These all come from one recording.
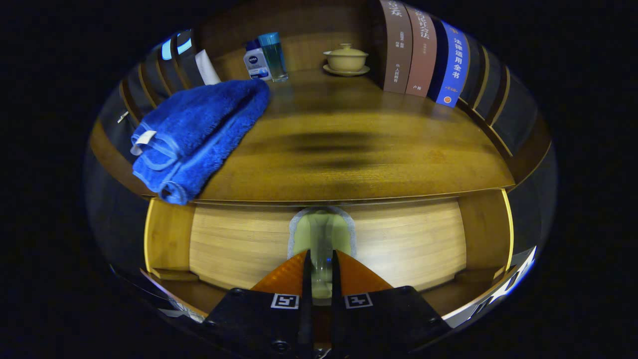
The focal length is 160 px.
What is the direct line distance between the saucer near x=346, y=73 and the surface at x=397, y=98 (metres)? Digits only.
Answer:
0.115
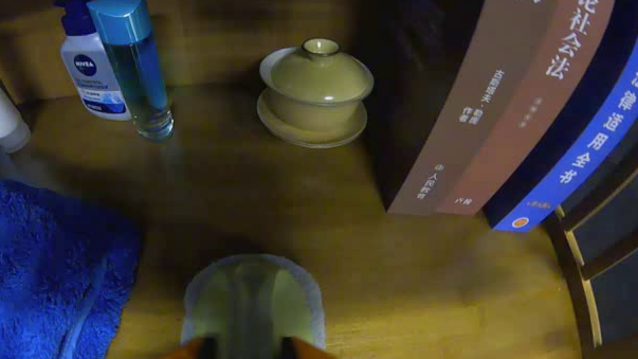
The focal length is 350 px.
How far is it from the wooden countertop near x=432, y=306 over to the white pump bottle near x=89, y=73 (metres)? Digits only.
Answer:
0.321
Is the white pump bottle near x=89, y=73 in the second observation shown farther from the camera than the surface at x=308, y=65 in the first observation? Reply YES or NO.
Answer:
NO.
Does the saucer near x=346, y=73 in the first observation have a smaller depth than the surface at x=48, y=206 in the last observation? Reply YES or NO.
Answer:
NO.
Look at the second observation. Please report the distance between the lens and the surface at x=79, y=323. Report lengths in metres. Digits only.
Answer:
0.135
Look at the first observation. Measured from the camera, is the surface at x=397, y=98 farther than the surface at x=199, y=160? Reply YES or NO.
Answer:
YES.
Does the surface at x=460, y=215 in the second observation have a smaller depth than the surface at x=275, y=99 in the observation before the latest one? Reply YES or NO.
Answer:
NO.
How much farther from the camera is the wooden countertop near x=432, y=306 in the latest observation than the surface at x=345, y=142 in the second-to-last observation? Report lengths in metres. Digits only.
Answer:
0.053
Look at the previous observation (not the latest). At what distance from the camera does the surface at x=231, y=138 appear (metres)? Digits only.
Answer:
0.148
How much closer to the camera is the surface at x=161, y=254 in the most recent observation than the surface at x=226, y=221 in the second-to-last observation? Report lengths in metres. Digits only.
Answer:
0.034
